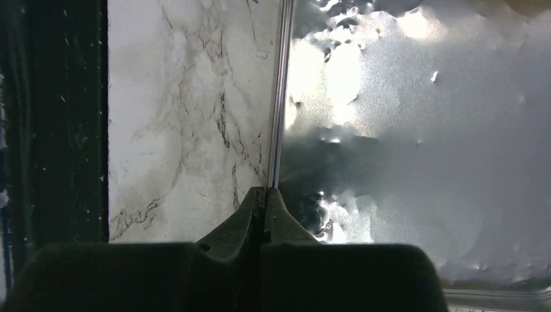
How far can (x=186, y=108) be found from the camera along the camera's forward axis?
160 millimetres

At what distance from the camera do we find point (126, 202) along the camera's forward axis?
16.9 cm

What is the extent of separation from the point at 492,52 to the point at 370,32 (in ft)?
0.21

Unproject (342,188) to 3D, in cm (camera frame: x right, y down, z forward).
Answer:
(3.7, 1.7, 16.2)

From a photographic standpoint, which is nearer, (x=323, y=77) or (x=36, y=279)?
(x=36, y=279)

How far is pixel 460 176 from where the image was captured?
156 mm

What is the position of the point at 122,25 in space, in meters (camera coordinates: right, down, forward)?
(-0.085, -0.073, 0.154)

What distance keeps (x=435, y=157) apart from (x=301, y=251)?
0.491ft

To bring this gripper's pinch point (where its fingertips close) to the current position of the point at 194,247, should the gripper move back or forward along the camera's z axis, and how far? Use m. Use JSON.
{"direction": "back", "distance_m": 0.113}

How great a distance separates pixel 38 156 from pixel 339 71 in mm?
183

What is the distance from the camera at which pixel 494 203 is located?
15.8cm

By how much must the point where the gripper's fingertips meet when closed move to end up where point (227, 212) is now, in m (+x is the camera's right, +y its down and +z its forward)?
(-0.025, 0.014, 0.019)

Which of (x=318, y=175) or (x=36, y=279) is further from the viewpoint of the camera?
(x=318, y=175)

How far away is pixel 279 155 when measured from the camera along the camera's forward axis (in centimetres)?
16.1

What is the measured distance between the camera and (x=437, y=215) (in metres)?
0.16

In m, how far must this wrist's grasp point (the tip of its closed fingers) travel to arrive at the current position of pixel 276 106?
0.05

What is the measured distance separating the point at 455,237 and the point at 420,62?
3.99 inches

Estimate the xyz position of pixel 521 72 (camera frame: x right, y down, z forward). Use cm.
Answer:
(12.8, -4.5, 14.6)

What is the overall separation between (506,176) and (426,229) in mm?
52

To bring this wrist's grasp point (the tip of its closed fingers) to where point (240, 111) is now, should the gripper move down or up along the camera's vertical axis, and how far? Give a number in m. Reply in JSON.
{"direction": "up", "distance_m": 0.045}

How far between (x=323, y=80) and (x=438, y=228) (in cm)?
10.7

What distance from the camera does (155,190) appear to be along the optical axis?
0.17 meters

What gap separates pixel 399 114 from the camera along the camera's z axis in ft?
0.50

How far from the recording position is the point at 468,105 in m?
0.15

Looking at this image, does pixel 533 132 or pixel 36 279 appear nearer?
pixel 36 279
